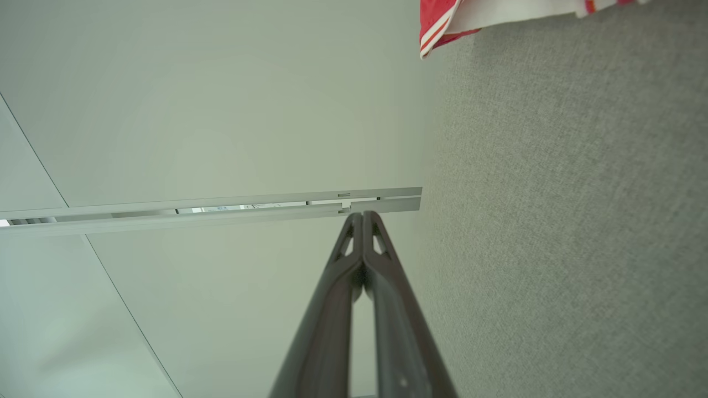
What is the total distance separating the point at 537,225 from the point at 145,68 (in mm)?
753

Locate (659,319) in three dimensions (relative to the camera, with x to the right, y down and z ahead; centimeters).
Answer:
(12.4, 4.9, 10.4)

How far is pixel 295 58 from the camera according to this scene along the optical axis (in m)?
0.594

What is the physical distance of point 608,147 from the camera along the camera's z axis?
12.4cm

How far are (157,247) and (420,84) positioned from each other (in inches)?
32.51

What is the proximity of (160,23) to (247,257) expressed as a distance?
0.600 m

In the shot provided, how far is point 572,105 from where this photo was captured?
14.3cm

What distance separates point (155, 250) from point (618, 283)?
37.28 inches

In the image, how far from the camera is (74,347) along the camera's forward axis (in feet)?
2.972

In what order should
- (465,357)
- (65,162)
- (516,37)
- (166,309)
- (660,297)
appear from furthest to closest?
1. (166,309)
2. (65,162)
3. (465,357)
4. (516,37)
5. (660,297)

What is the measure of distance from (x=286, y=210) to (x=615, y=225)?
70.1 centimetres

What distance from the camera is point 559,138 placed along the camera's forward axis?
0.152m

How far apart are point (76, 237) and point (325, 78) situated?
79.5 cm

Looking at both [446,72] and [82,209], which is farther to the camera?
[82,209]

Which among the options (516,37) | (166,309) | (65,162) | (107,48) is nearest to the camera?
(516,37)

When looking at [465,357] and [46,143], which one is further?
[46,143]

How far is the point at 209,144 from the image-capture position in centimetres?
66.1

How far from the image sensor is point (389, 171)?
0.746 metres

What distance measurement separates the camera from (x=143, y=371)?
39.15 inches

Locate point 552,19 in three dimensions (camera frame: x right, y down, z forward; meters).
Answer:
(0.115, -0.104, 0.153)

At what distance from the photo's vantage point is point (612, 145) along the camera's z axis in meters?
0.122

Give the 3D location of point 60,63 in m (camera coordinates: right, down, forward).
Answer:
(-0.626, -0.290, 0.549)
